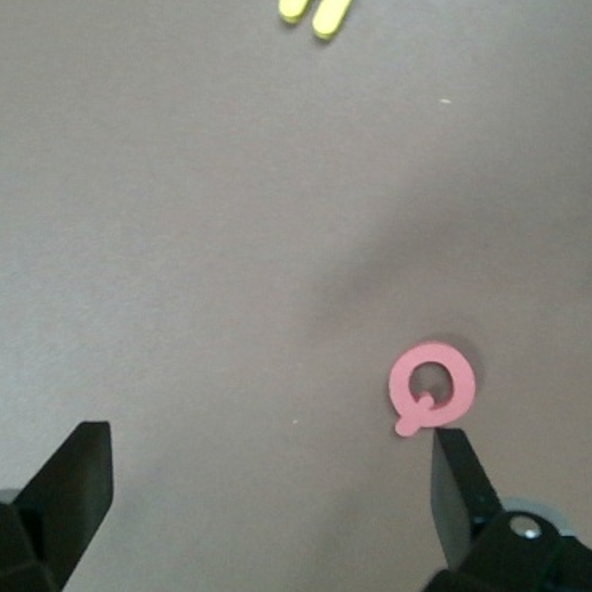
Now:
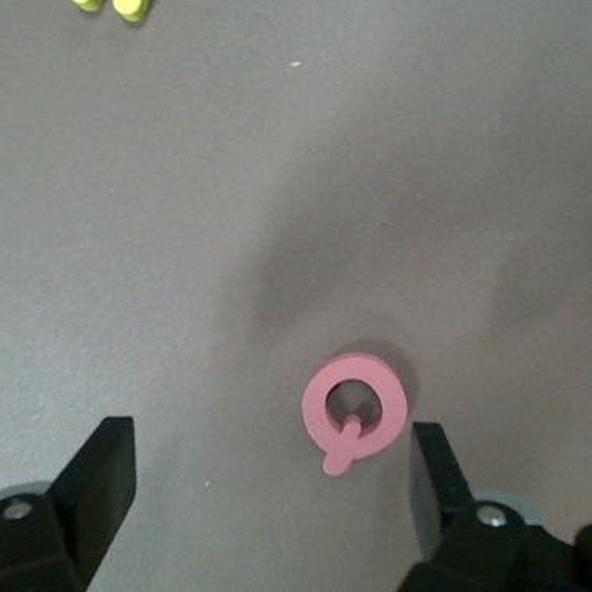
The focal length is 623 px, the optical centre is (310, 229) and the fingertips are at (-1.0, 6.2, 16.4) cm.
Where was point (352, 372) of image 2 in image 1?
[435, 355]
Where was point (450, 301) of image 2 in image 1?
[526, 314]
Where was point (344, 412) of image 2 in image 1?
[419, 388]
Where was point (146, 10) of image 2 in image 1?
[335, 32]
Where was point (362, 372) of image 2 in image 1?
[443, 357]
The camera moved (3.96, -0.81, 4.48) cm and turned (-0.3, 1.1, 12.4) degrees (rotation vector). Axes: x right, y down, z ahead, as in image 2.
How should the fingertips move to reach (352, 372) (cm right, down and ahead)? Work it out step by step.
Same point in image 1: (435, 355)
Lens distortion: small
With the camera's turn undone = (435, 355) rotated by (0.3, -1.1, -12.4) degrees = (446, 323)
Parallax in x = 446 - 352 = 94 px
Pixels from centre = 446 - 310 = 136 px
Depth = (focal length * move right - pixels from centre * move ahead) / parallax = (623 * 3.96 - 136 * 4.48) / 94 = (2467.08 - 609.28) / 94 = 1857.8 / 94 = 19.8 cm
Right of the camera = (x - centre x) * depth / focal length = (352 - 310) * 19.8 / 623 = 1.3 cm
Down from the camera = (y - centre y) * depth / focal length = (372 - 229) * 19.8 / 623 = 4.5 cm
Offset = (right, down, depth) - fingertips = (1.3, 4.5, 19.8) - (-1.0, 6.2, 16.4) = (2.3, -1.7, 3.4) cm
Between the fingers? no
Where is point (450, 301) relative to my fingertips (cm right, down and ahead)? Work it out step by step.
Same point in image 1: (526, 314)
Lens distortion: small
With the camera's turn undone = (526, 314) rotated by (0.3, -1.1, -12.4) degrees = (525, 263)
Parallax in x = 525 - 450 = 75 px
Pixels from centre = 525 - 310 = 215 px
Depth = (focal length * move right - pixels from centre * move ahead) / parallax = (623 * 3.96 - 215 * 4.48) / 75 = (2467.08 - 963.2) / 75 = 1503.88 / 75 = 20.1 cm
Right of the camera = (x - centre x) * depth / focal length = (450 - 310) * 20.1 / 623 = 4.5 cm
Down from the camera = (y - centre y) * depth / focal length = (301 - 229) * 20.1 / 623 = 2.3 cm
Offset = (right, down, depth) - fingertips = (4.5, 2.3, 20.1) - (-1.0, 6.2, 16.4) = (5.5, -3.9, 3.7) cm
Between the fingers? no
